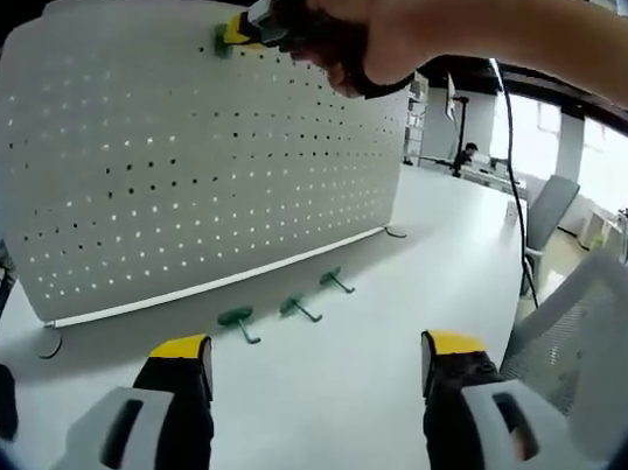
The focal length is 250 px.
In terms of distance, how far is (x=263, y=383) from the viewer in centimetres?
20.3

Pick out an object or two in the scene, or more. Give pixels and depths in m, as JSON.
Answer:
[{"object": "white table", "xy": [323, 404], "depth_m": 0.187}]

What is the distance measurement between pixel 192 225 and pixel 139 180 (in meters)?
0.088

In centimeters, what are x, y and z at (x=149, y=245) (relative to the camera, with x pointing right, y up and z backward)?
(-19.3, -1.5, -24.5)

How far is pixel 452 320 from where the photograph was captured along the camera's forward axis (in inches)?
11.61

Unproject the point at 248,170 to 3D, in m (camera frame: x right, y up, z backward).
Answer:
(-0.084, 0.081, -0.299)

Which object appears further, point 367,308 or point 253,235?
point 253,235

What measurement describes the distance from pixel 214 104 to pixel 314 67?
159 millimetres

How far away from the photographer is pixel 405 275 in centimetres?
40.0

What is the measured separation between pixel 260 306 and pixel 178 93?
0.274 m

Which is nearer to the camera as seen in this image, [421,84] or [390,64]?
[390,64]

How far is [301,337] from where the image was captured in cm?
26.4

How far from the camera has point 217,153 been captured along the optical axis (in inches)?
10.34

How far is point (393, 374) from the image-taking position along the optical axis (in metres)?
0.219

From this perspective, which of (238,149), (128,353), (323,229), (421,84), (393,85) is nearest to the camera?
(393,85)

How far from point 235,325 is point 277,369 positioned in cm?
7.8

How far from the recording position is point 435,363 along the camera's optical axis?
78 mm

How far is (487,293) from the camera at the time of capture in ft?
1.150
